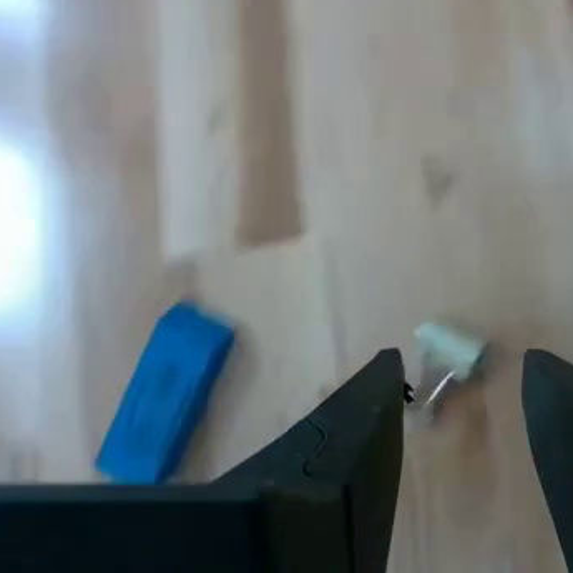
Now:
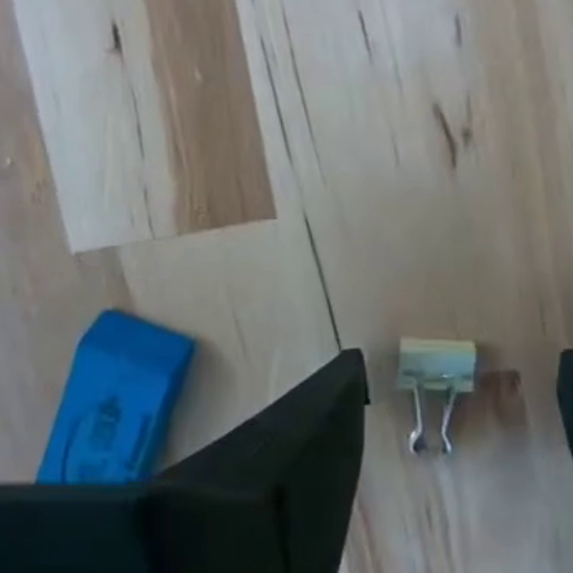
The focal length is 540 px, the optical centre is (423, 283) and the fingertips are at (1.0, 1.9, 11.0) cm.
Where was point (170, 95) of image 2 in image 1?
[245, 154]
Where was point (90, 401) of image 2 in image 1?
[156, 368]
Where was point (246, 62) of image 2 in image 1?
[299, 131]
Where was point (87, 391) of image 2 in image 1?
[154, 361]
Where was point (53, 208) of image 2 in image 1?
[161, 229]
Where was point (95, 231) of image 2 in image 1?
[183, 246]
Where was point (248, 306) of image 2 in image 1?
[276, 303]
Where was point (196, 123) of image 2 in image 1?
[260, 172]
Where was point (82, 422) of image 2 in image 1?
[148, 383]
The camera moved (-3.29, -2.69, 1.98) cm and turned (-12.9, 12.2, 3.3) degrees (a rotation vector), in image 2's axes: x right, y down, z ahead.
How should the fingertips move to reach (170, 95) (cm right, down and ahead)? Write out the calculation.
In image 1: (245, 154)
Lens distortion: small
Corrected for the turn = (245, 154) rotated by (12.9, -12.2, -3.3) degrees = (69, 9)
Parallax in x = 69 - 170 = -101 px
Pixels from centre = 69 - 423 = -354 px
Depth = (focal length * move right - pixels from centre * move ahead) / parallax = (540 * (-3.29) - (-354) * 1.98) / (-101) = (-1776.6 - (-700.92)) / (-101) = -1075.68 / (-101) = 10.7 cm
Right of the camera = (x - centre x) * depth / focal length = (170 - 423) * 10.7 / 540 = -5.0 cm
Down from the camera = (y - centre y) * depth / focal length = (95 - 283) * 10.7 / 540 = -3.7 cm
Offset = (right, down, depth) - fingertips = (-5.0, -3.7, 10.7) - (1.0, 1.9, 11.0) = (-6.0, -5.6, -0.3) cm
Between the fingers? no
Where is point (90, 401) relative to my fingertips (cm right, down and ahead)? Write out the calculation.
In image 1: (156, 368)
Lens distortion: small
Corrected for the turn = (156, 368) rotated by (12.9, -12.2, -3.3) degrees = (1, 269)
Parallax in y = 269 - 401 = -132 px
Pixels from centre = 269 - 283 = -14 px
Depth = (focal length * move down - pixels from centre * move ahead) / parallax = (540 * (-2.69) - (-14) * 1.98) / (-132) = (-1452.6 - (-27.72)) / (-132) = -1424.88 / (-132) = 10.8 cm
Right of the camera = (x - centre x) * depth / focal length = (90 - 423) * 10.8 / 540 = -6.7 cm
Down from the camera = (y - centre y) * depth / focal length = (401 - 283) * 10.8 / 540 = 2.4 cm
Offset = (right, down, depth) - fingertips = (-6.7, 2.4, 10.8) - (1.0, 1.9, 11.0) = (-7.7, 0.5, -0.2) cm
Between the fingers? no
